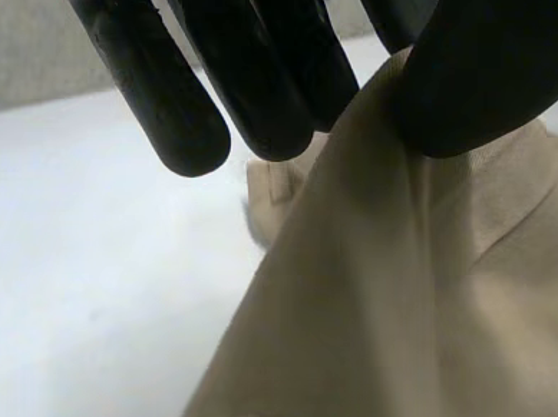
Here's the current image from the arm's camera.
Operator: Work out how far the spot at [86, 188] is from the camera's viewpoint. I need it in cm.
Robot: approx. 51.5 cm
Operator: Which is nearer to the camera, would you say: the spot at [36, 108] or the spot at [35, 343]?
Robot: the spot at [35, 343]
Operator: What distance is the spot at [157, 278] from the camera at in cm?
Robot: approx. 37.8 cm
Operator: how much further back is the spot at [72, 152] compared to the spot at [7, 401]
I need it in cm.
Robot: approx. 29.4 cm
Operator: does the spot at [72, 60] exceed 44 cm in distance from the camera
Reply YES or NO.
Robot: YES
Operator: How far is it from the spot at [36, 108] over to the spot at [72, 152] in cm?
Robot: approx. 20.8 cm
